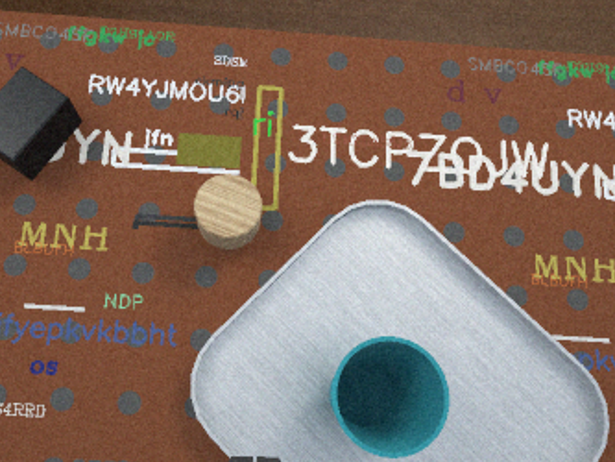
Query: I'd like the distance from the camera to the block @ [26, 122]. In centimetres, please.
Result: Estimated at 38.8 cm.
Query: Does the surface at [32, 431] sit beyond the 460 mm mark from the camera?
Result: No
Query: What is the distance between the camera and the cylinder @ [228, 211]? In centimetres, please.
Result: Its depth is about 39.5 cm.
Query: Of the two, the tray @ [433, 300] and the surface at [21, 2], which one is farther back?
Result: Probably the surface at [21, 2].
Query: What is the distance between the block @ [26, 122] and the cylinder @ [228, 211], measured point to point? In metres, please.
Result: Just about 0.158 m.
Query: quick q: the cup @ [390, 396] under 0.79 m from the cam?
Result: Yes
